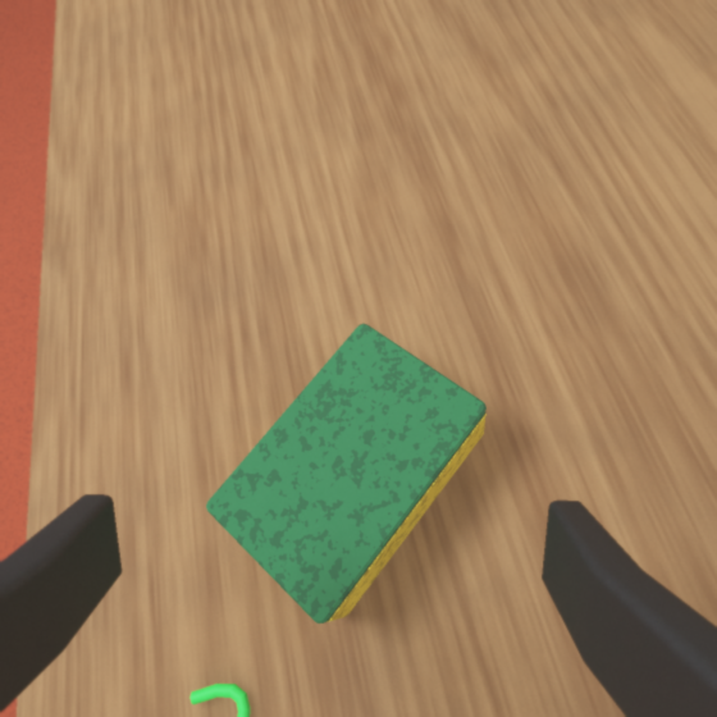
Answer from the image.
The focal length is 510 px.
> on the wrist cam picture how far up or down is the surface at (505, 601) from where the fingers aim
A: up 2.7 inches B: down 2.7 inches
B
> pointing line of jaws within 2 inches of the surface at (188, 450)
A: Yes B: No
B
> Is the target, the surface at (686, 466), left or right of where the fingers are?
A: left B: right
B
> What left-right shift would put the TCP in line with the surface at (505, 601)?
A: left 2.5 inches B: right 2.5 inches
B
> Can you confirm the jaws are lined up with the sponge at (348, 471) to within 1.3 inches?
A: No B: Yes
B
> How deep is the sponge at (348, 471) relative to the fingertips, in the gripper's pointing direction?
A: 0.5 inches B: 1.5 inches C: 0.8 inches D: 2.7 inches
D
